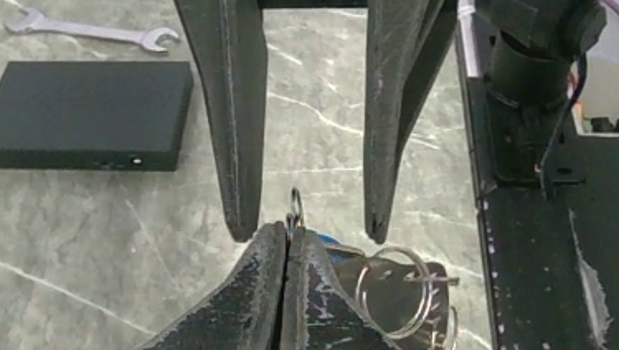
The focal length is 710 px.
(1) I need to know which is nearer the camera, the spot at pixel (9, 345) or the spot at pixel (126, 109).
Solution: the spot at pixel (9, 345)
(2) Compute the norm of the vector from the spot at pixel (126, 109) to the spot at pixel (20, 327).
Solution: about 18.5 centimeters
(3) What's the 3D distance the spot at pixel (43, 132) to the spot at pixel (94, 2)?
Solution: about 19.3 centimeters
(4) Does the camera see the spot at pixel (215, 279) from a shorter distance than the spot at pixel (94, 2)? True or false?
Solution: true
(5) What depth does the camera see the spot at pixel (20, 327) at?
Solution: about 48.5 centimeters
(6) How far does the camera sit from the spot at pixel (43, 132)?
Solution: about 56.1 centimeters
